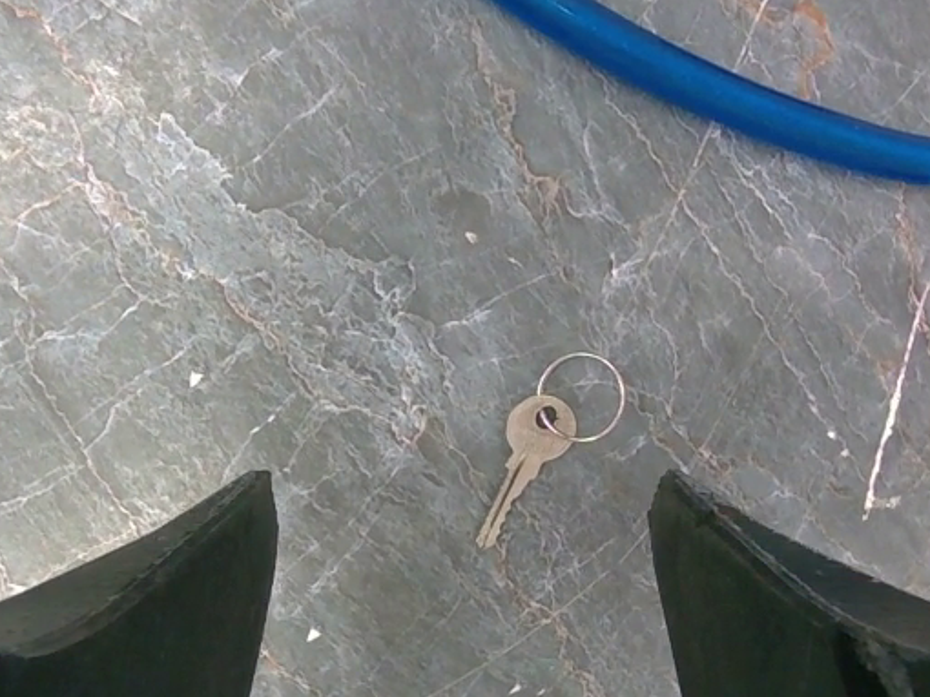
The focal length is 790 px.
Query: What is the remaining forward travel for the fingers to reach the small loose key at (x=522, y=453)? No need to be exact.
Result: 35 mm
Query: left or right of the jaws: the small loose key at (x=522, y=453)
Result: right
